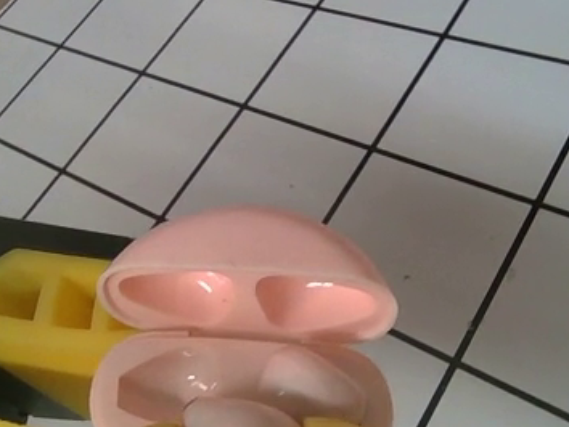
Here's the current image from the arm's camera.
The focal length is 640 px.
Let me know the depth of the spot at (179, 31).
Somewhere near 19.8 inches.
Check whether the distance from the camera to the spot at (24, 336) exceeds 10 inches. Answer yes or no.
no
whether the spot at (134, 187) is farther from the viewer than the spot at (269, 286)
Answer yes or no.
yes
Which one is more distant from the lens: the spot at (336, 132) or the spot at (63, 74)?
I think the spot at (63, 74).
What's the distance between the spot at (134, 187) and the spot at (63, 74)?
I'd say 5.9 inches.
How far into the scene is the spot at (375, 325), counting from the camera?
It's 4.1 inches away.
Give me the direct distance from the spot at (24, 336) to the spot at (336, 132).
Close to 12.6 inches.
I'm wondering how far the spot at (269, 286) is from the spot at (375, 325).
That's roughly 0.7 inches.
